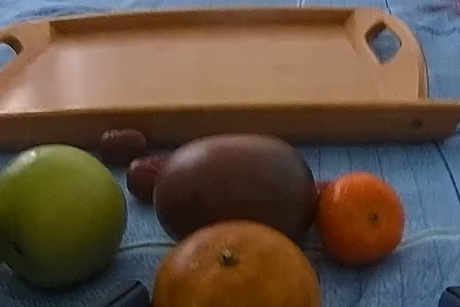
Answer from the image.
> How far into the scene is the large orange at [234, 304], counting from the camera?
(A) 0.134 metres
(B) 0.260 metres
(A) 0.134 metres
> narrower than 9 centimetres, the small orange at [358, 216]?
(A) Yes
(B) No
(A) Yes
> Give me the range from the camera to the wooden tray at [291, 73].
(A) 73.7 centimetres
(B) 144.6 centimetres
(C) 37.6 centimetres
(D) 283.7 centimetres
(C) 37.6 centimetres
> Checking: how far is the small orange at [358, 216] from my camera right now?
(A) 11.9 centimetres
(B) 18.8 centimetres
(B) 18.8 centimetres
